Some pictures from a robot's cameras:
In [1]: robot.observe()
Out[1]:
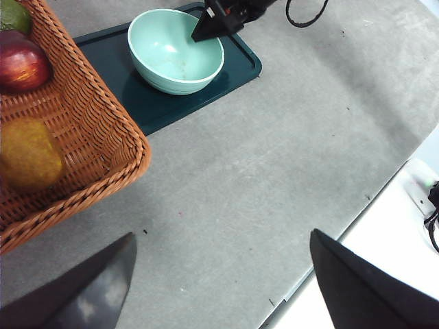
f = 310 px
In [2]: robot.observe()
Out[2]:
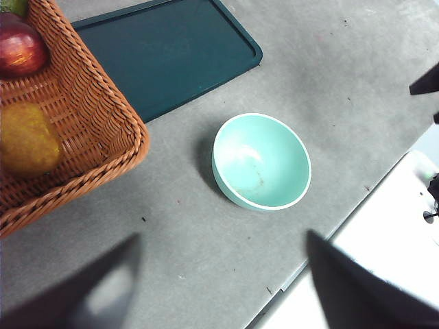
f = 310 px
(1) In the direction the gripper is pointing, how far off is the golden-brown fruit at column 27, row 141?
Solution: 15.8 centimetres
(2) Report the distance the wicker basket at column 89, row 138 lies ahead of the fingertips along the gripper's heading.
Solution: 22.6 centimetres
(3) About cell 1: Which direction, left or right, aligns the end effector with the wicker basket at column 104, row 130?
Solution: left
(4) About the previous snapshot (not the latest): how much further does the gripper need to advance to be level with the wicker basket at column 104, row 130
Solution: 21.8 centimetres
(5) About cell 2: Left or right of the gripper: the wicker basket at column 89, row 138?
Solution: left
